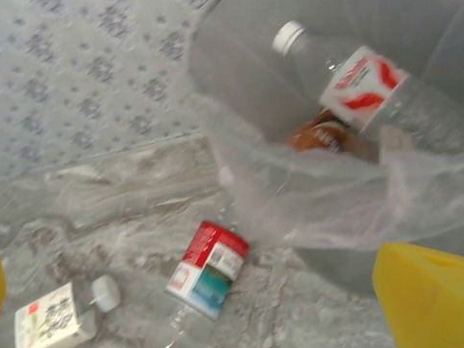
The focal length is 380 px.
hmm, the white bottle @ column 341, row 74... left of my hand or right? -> Right.
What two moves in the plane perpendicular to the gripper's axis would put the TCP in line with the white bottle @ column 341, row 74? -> Right: 0.136 m; down: 0.031 m.
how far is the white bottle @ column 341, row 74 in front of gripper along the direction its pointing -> 0.244 m.
